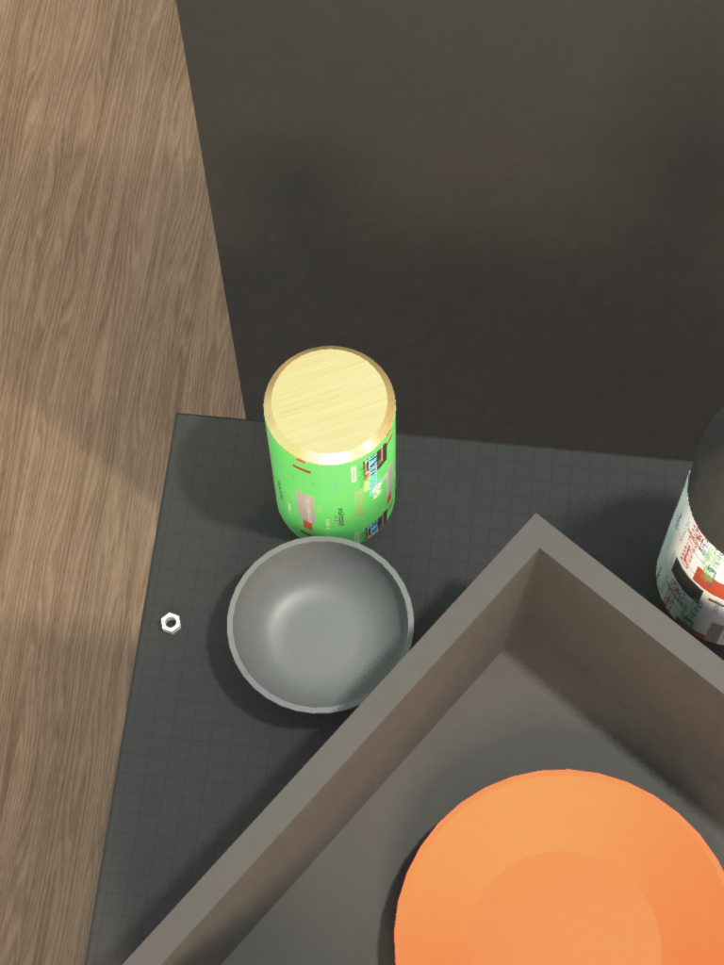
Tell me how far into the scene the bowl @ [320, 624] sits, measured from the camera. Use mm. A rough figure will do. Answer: Its depth is about 999 mm.
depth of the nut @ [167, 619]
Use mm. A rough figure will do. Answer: About 1002 mm.
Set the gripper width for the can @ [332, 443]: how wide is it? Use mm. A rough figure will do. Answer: The can @ [332, 443]: about 65 mm.
